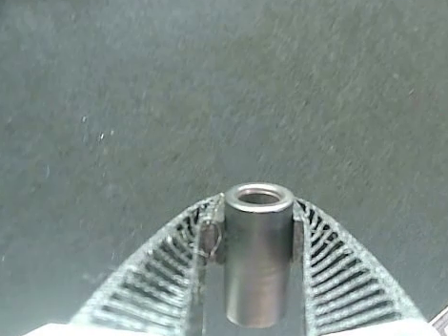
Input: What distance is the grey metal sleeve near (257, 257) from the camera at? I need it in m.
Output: 0.123 m.
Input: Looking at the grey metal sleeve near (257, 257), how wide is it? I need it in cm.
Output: 2.0 cm.
